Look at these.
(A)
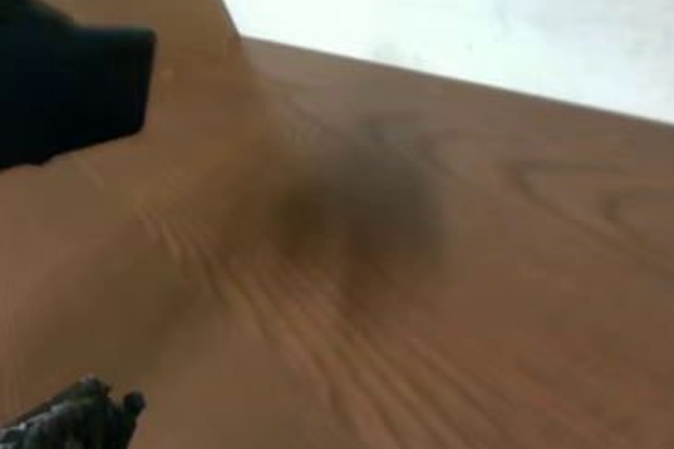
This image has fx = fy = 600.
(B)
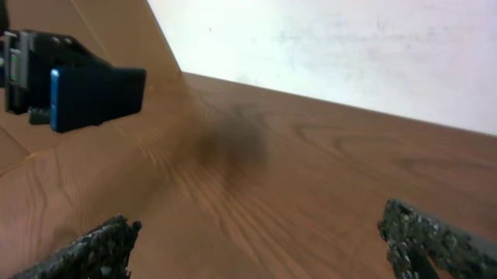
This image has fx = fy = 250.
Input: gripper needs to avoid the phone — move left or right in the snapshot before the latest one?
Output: right
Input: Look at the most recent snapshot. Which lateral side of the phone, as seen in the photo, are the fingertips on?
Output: right
